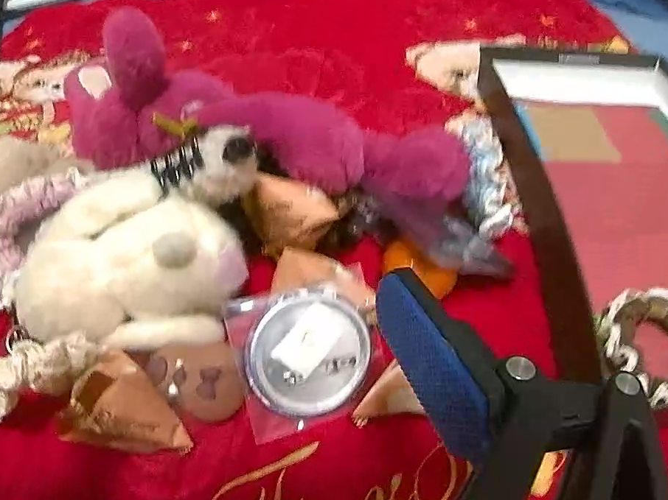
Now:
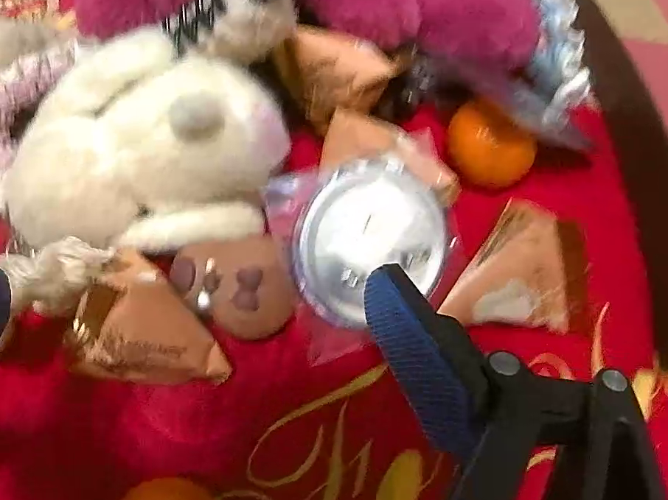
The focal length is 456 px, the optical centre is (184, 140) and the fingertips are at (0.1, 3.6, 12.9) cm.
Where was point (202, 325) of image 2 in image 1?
[171, 409]
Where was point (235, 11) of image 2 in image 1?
[211, 169]
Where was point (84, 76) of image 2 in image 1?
[84, 205]
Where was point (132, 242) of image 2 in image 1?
[117, 342]
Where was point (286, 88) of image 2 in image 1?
[249, 223]
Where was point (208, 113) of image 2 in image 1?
[184, 248]
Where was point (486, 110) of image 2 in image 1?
[412, 247]
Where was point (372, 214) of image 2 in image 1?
[309, 330]
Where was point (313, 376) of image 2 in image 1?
[259, 451]
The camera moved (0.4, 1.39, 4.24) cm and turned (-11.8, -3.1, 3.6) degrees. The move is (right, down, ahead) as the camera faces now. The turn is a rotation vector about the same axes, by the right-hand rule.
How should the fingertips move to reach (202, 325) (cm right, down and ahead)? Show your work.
Same point in image 1: (171, 409)
Lens distortion: too large to triangulate
Depth by eye ≈ 13.2 cm
Right of the camera ≈ 0.5 cm
Down from the camera ≈ 5.7 cm
Offset = (right, down, depth) - fingertips = (0.5, 5.7, 13.2) - (0.1, 3.6, 12.9) = (0.4, 2.1, 0.3) cm
Between the fingers? no
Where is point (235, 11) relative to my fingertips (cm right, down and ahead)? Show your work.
Same point in image 1: (211, 169)
Lens distortion: small
Without the rotation = (211, 169) rotated by (11.8, 3.1, -3.6) degrees = (235, 72)
Disparity in y = 72 - 11 = 61 px
Pixels from centre = 72 - 140 = -68 px
Depth = (focal length × move down - pixels from centre × move ahead) / disparity = (456 × 1.39 - (-68) × 4.24) / 61 = (633.84 - (-288.32)) / 61 = 922.16 / 61 = 15.1 cm
Right of the camera = (x - centre x) × depth / focal length = (235 - 184) × 15.1 / 456 = 1.7 cm
Down from the camera = (y - centre y) × depth / focal length = (11 - 140) × 15.1 / 456 = -4.3 cm
Offset = (right, down, depth) - fingertips = (1.7, -4.3, 15.1) - (0.1, 3.6, 12.9) = (1.6, -7.9, 2.2) cm
Between the fingers? no
